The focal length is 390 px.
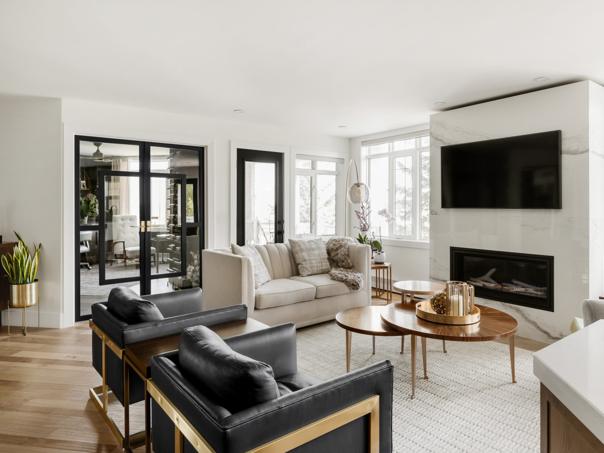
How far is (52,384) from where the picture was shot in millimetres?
2850

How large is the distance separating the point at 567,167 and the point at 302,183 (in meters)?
3.65

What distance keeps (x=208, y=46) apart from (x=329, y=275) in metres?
2.64

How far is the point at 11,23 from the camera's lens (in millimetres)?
2536

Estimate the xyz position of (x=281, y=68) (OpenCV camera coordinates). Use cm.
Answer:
(-17, -133, 329)

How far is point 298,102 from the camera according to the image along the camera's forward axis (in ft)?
14.3

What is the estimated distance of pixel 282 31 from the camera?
8.53ft

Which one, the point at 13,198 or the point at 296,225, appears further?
the point at 296,225

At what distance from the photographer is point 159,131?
15.8 ft

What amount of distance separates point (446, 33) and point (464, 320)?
1.94 meters

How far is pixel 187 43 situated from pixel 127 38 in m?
0.39

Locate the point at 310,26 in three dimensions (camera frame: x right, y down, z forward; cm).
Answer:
(6, -130, 252)

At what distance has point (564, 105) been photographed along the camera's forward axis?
3525 mm

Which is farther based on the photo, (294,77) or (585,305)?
(294,77)

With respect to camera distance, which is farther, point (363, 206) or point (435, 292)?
point (363, 206)

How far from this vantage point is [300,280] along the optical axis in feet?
14.1

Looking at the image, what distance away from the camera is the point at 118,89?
3865 mm

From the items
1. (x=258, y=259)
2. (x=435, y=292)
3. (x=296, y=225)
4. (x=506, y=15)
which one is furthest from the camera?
(x=296, y=225)

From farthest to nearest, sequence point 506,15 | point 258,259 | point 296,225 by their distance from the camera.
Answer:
point 296,225, point 258,259, point 506,15

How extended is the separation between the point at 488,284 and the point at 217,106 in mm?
3652

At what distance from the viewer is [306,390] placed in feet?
4.13

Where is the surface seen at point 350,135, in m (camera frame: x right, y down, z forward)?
(0.80, -1.49, 6.33)

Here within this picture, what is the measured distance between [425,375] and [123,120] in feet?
13.6
